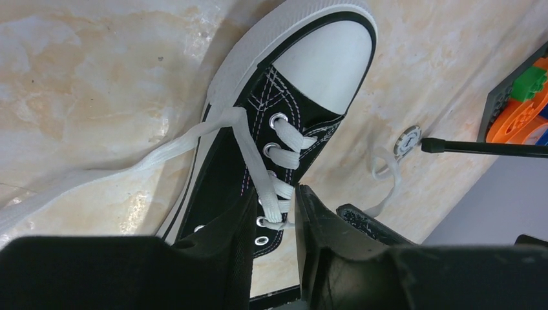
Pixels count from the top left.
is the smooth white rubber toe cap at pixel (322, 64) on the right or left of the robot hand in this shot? Right.
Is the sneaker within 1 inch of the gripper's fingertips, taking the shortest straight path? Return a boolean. False
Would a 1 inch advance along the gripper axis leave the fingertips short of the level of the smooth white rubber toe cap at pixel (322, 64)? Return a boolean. True
